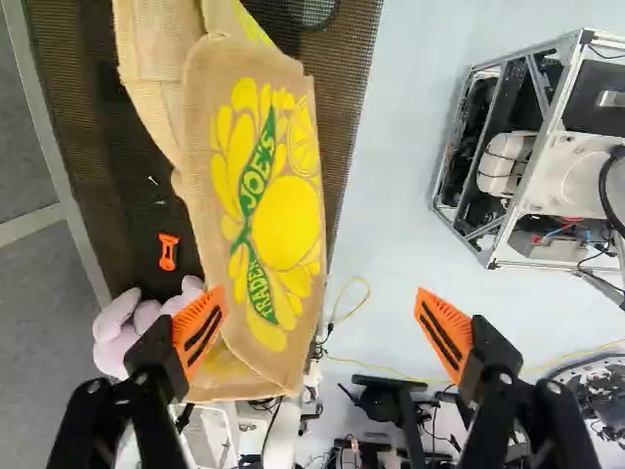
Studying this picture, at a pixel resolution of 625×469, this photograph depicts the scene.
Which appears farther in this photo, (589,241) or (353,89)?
(589,241)

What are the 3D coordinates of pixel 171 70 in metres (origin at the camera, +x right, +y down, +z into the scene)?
(-0.122, -0.140, 0.186)

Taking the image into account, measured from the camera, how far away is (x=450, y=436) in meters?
1.849

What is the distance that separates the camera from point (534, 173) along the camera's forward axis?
530 millimetres

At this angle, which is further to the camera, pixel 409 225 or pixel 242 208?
pixel 409 225

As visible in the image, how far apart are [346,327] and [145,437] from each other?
159.3 centimetres

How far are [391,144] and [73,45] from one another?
0.995 metres

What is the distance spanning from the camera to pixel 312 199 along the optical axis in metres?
0.442

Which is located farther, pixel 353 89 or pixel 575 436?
pixel 353 89

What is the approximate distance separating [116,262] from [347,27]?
2.457 feet

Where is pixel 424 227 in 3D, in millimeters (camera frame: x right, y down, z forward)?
(529, -83, 1208)

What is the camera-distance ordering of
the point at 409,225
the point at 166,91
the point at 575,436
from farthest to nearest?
the point at 409,225, the point at 166,91, the point at 575,436

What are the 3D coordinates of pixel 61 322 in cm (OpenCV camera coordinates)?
(-64.8, 19.8, 55.7)

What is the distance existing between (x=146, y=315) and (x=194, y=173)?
0.552 m

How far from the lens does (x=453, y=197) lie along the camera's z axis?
102.0 centimetres

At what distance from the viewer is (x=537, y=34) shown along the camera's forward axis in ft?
2.709

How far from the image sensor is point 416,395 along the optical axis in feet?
6.074

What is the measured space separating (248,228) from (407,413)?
1.881m

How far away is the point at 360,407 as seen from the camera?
6.009 ft

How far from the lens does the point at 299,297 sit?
0.424 metres

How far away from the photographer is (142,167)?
49.0cm

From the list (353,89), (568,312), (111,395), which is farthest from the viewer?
(568,312)

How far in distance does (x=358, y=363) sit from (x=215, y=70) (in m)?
1.905
